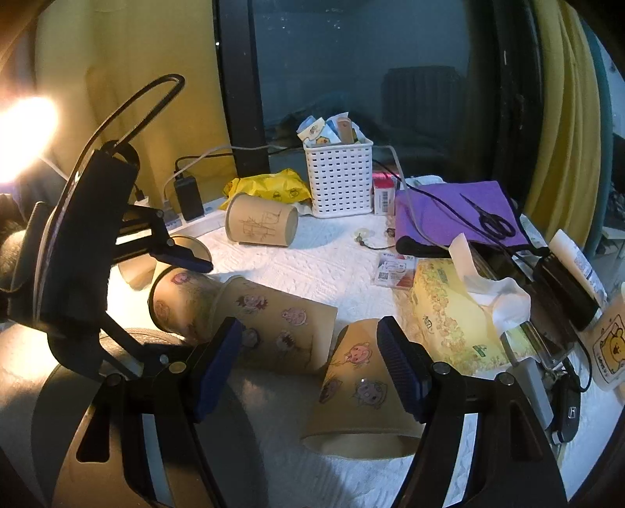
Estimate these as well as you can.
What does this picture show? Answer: A black robotic gripper reaches over a cluttered white-covered table with several brown paper cups, a white basket, a tissue pack and other small items, in front of a dark window with yellow curtains.
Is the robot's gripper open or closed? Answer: It is open
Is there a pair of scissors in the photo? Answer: Yes, there is
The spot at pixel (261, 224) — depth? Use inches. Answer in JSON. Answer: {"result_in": 12}
